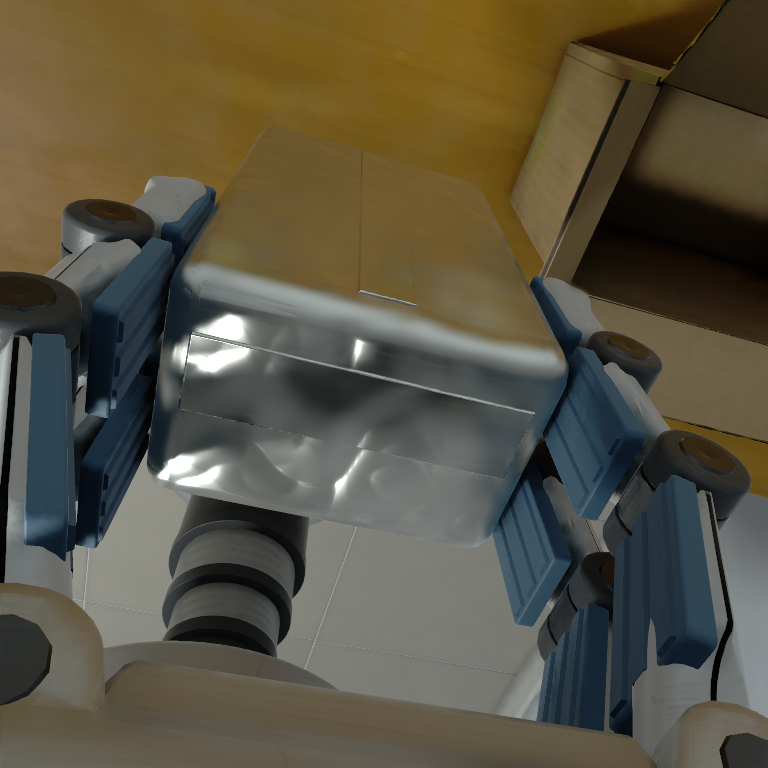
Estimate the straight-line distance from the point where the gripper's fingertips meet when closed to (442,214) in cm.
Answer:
5.0

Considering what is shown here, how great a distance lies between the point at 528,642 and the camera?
6.077 ft

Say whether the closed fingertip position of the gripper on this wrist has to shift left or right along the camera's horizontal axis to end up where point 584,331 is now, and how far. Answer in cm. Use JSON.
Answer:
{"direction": "right", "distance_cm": 4.7}

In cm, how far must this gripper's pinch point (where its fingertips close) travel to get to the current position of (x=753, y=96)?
23.1

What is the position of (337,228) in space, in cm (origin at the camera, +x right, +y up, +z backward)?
(-1.0, 3.2, -14.2)

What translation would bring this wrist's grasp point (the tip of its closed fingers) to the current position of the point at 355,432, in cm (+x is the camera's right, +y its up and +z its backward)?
(0.2, -1.4, 2.5)

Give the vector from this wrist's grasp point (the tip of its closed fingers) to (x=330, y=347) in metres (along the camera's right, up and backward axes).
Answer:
(-0.002, 0.001, 0.034)

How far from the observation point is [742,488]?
99mm

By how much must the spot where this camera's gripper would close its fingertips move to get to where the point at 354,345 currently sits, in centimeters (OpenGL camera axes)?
(0.2, 0.1, 3.4)

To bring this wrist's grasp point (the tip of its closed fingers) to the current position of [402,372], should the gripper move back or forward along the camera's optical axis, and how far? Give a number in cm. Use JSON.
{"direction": "back", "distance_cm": 3.1}

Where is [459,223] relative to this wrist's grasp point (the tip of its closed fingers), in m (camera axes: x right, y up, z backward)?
(0.026, 0.035, -0.022)

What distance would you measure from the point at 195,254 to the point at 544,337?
6.3 centimetres

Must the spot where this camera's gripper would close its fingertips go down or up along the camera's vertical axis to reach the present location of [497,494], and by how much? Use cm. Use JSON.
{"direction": "down", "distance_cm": 2.7}

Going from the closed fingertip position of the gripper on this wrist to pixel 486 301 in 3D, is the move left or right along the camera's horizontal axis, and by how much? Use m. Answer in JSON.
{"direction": "right", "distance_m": 0.027}

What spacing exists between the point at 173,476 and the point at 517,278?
0.270 feet

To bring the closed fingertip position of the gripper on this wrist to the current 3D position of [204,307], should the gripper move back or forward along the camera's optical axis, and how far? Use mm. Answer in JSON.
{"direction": "back", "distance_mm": 38}

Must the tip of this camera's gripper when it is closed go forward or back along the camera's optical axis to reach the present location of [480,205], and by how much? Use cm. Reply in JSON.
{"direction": "forward", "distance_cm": 4.3}

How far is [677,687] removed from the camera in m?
0.071

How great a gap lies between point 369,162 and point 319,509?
4.21 inches

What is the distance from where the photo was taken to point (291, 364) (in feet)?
0.380
